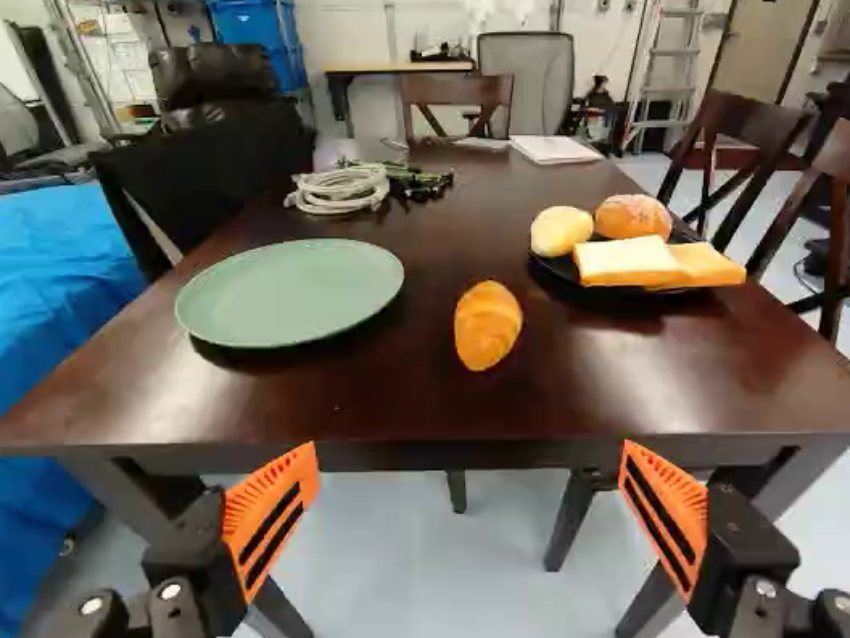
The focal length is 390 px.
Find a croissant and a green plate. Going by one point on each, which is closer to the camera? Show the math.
Croissant: pixel (488, 326), depth ≈ 35.8 cm
Green plate: pixel (292, 292), depth ≈ 46.7 cm
Comparison: 35.8 < 46.7
Closer to the camera: croissant
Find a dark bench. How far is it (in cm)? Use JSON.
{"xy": [581, 379], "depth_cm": 35.7}
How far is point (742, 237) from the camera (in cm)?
249.0
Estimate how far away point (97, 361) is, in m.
0.37
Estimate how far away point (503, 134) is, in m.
1.35
